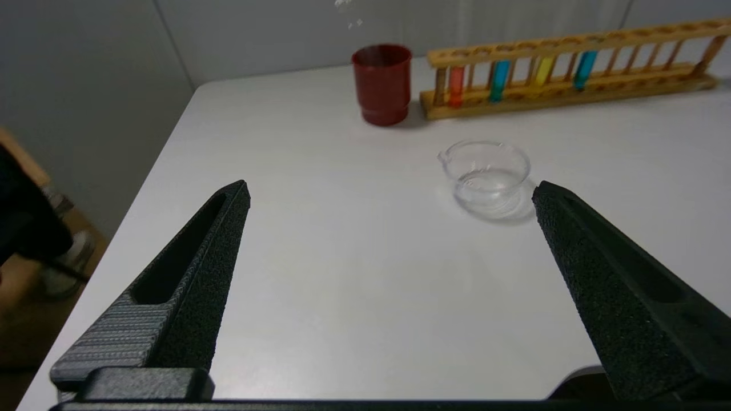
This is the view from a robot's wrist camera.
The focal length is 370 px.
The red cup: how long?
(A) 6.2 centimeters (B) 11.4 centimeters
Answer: B
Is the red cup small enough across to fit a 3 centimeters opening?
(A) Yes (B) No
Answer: B
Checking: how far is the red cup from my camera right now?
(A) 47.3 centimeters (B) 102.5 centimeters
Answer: A
